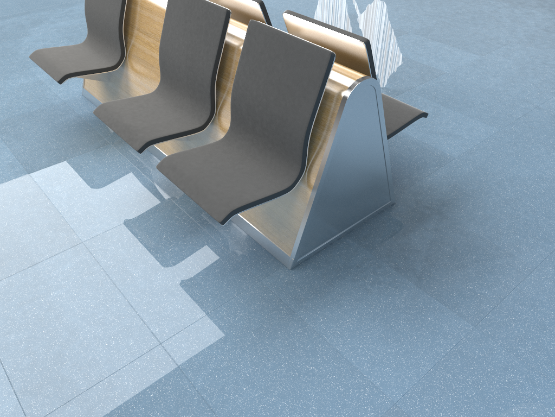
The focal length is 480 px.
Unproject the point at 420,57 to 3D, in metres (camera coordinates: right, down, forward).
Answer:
(1.19, -1.25, 3.98)

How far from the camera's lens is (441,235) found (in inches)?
90.9

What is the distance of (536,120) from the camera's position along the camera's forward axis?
3.16 meters

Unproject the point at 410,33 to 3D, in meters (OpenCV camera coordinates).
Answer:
(1.22, -1.60, 4.41)

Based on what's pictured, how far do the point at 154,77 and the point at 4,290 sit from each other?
1383 mm

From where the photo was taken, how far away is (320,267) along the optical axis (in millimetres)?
2149

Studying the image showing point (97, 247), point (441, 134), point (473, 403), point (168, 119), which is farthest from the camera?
point (441, 134)

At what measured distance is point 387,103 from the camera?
248cm

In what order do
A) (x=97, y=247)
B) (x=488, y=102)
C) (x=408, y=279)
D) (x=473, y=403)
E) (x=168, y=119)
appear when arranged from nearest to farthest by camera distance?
1. (x=473, y=403)
2. (x=408, y=279)
3. (x=97, y=247)
4. (x=168, y=119)
5. (x=488, y=102)

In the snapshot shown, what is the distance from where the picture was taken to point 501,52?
4055 mm

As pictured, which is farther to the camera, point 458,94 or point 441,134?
point 458,94

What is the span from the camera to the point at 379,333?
6.16ft

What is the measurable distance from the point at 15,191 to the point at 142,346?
4.35 ft

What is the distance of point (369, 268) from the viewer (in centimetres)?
215

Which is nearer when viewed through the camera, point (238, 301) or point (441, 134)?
point (238, 301)

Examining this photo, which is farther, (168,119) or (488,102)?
(488,102)

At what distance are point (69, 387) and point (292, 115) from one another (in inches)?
51.2

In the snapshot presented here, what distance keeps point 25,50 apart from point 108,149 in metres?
1.95

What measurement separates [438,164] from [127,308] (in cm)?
186

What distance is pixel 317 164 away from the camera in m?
1.95

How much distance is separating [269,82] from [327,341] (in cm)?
106

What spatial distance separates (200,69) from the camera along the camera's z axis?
231cm

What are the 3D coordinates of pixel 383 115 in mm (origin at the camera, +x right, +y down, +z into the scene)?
(446, -391, 2022)
